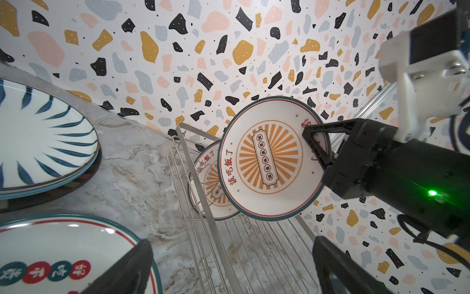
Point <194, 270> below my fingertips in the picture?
yes
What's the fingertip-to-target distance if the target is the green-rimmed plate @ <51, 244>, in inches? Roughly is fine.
9 inches
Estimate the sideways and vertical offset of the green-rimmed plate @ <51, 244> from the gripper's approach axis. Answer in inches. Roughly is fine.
left: 8 inches, then down: 3 inches
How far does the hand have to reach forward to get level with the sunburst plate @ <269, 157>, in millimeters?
174 millimeters
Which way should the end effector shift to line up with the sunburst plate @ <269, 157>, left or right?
right
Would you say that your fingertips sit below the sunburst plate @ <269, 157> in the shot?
yes
